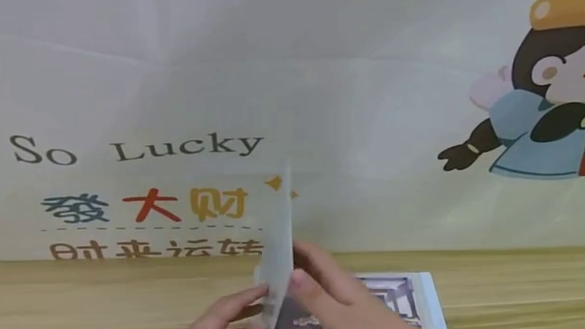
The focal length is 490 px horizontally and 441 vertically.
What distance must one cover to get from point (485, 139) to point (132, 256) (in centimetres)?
45.7

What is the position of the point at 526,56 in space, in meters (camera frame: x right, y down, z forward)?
(0.204, -0.106, 0.416)

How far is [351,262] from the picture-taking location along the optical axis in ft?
2.160

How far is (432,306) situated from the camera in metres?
0.589

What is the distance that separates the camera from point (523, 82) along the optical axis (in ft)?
1.416

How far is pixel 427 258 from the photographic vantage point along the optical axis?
25.98 inches

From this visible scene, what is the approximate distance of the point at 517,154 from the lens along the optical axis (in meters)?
0.518

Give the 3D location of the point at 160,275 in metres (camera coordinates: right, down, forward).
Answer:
(-0.163, 0.156, 0.644)

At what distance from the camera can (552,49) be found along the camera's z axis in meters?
0.405

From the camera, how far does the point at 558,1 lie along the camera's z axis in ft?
1.260

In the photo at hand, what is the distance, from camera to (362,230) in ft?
2.080

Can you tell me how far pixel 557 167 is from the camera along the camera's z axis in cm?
54.0

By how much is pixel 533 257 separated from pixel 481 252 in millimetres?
79

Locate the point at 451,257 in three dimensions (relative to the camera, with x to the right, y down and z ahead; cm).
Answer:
(22.3, 14.5, 66.0)

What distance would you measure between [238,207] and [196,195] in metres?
0.051
